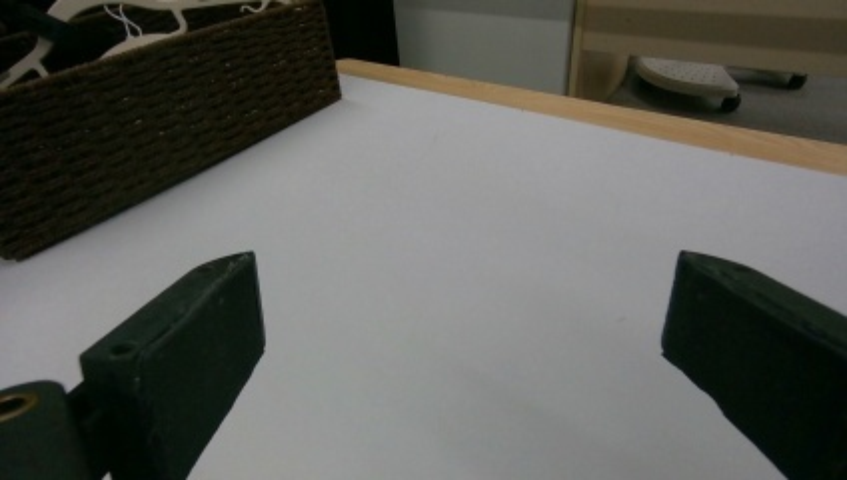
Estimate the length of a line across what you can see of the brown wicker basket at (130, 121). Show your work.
True size ≈ 11.8 cm
Edges: (125, 55), (184, 179)
Size in the image = √((184 - 125)² + (179 - 55)²) = 137 px
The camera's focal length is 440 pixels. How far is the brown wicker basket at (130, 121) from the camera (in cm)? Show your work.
Depth = focal length × true size / size in the image = 440 × 11.8 / 137 = 37.9 cm
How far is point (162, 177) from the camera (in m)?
0.42
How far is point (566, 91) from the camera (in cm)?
151.7
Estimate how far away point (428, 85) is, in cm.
60.0
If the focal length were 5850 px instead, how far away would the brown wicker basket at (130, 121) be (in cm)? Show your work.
Depth = focal length × true size / size in the image = 5850 × 11.8 / 137 = 503.9 cm
